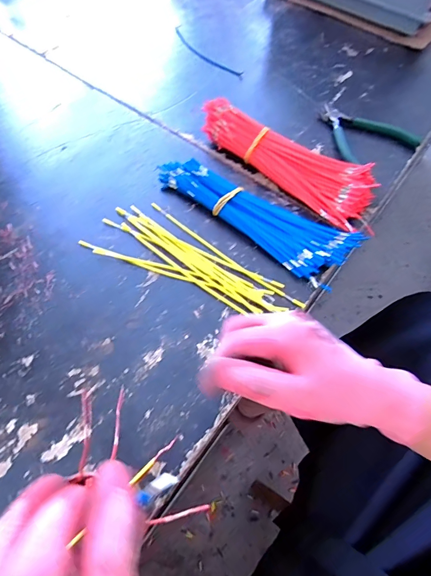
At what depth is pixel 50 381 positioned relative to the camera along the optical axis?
14.64 inches

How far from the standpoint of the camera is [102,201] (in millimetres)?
476

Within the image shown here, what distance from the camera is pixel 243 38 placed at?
2.227ft

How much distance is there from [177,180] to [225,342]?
0.283 metres

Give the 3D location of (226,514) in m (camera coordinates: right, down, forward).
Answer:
(0.024, 0.485, 0.794)

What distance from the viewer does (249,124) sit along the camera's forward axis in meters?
0.499

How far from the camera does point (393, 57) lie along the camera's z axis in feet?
2.159

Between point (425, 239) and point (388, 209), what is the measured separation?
5.96 inches

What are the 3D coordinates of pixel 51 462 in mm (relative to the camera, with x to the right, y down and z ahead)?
(-149, 157, 336)

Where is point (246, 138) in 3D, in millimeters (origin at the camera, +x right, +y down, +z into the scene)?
(42, -199, 495)

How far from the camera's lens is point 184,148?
0.527 meters

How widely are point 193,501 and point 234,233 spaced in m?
0.629

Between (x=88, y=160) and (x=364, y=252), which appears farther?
(x=364, y=252)

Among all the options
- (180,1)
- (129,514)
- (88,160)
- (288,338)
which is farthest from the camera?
(180,1)

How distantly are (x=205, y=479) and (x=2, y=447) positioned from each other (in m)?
0.587

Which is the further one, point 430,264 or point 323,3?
point 430,264

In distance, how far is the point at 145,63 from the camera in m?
0.632

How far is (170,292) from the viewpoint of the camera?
42.1 centimetres

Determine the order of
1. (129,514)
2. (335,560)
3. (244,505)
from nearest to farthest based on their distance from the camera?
(129,514) < (335,560) < (244,505)

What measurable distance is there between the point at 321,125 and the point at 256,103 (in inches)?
4.51

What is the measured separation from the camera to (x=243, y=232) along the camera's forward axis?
453mm

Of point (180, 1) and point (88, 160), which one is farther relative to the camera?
point (180, 1)

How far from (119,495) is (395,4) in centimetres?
84.6
